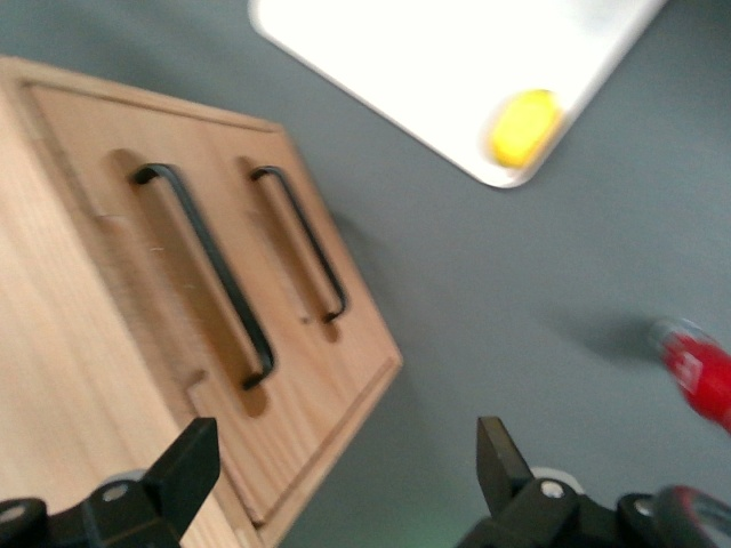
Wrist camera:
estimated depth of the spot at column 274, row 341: 0.361m
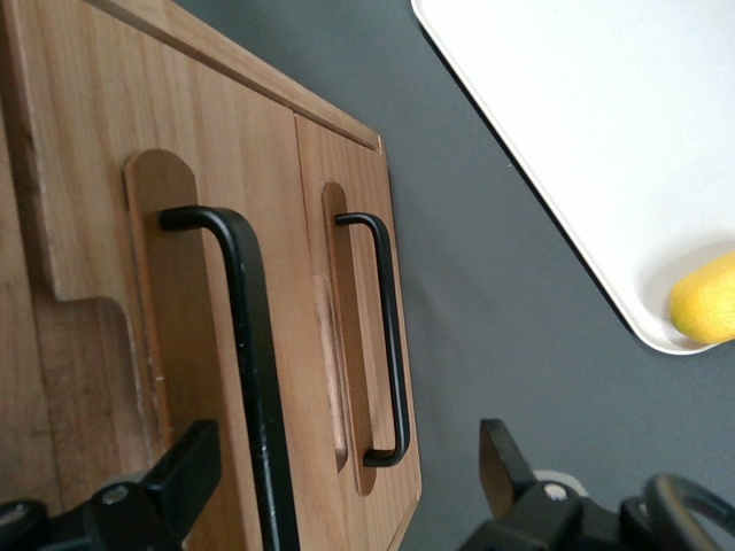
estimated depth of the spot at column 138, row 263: 0.142m
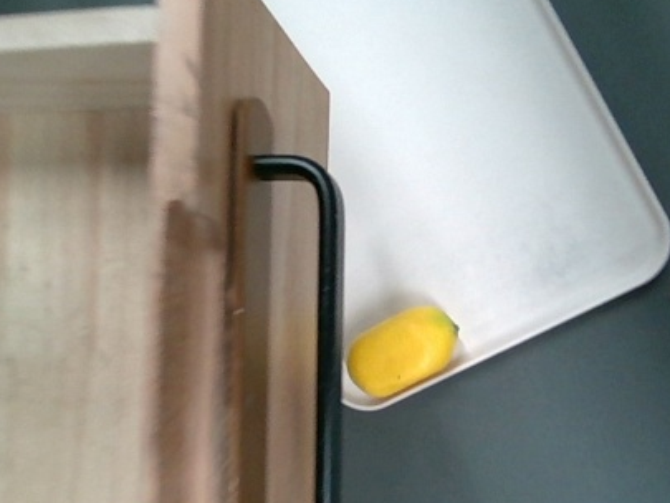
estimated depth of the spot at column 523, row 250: 0.455m
